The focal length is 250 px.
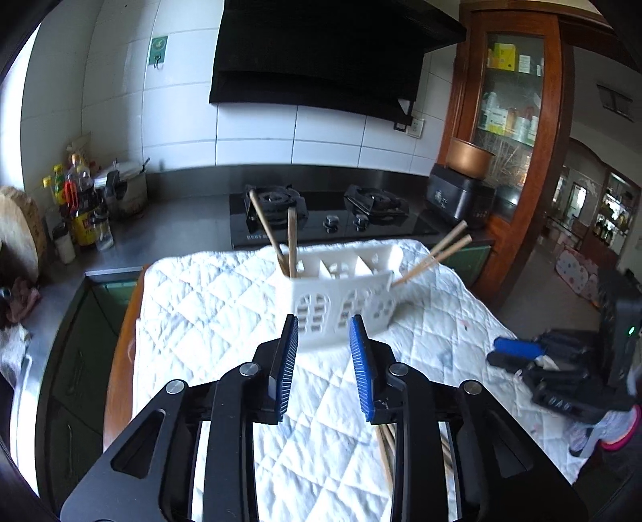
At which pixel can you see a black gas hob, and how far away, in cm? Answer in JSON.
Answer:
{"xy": [333, 217], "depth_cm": 78.5}

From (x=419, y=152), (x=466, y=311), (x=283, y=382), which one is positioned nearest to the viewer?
(x=283, y=382)

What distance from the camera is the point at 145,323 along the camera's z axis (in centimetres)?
33.0

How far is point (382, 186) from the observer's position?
120.0 centimetres

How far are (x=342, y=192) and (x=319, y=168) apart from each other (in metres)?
0.16

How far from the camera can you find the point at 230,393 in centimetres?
6.5

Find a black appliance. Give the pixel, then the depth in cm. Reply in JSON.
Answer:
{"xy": [458, 197], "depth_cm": 90.6}

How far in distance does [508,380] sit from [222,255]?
25.76 inches

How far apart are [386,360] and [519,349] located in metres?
0.20

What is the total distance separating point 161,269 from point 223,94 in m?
0.67

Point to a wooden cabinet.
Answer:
(518,121)

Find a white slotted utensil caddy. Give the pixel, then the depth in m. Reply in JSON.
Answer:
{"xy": [341, 293], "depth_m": 0.308}

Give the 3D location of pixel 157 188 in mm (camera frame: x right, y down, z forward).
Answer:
(-680, -289, 814)

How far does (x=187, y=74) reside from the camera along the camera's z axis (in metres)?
0.64

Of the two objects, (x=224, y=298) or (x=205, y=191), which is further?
(x=205, y=191)

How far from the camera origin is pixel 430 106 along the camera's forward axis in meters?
1.05

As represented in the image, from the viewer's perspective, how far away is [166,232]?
63.9 cm

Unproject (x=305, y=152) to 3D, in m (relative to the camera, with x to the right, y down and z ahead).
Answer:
(-0.080, -0.469, 1.012)

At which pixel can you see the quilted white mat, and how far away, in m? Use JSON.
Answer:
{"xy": [209, 305], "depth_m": 0.408}

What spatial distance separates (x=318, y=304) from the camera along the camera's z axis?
1.008 feet

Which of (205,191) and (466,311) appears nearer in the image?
(466,311)

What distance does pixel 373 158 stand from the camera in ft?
3.71
